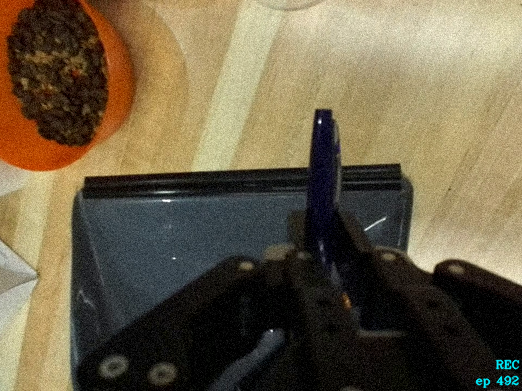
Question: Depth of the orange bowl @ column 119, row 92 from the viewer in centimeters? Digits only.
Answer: 24.7

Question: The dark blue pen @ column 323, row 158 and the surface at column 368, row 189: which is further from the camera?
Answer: surface at column 368, row 189

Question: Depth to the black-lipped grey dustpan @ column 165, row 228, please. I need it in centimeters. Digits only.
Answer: 28.9

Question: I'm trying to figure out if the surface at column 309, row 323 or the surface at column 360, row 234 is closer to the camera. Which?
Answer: surface at column 309, row 323

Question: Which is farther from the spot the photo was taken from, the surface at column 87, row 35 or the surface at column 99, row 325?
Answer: surface at column 99, row 325

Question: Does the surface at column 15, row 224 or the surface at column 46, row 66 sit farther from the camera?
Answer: surface at column 15, row 224

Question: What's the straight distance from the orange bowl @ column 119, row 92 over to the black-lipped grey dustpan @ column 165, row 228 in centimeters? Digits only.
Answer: 9.9

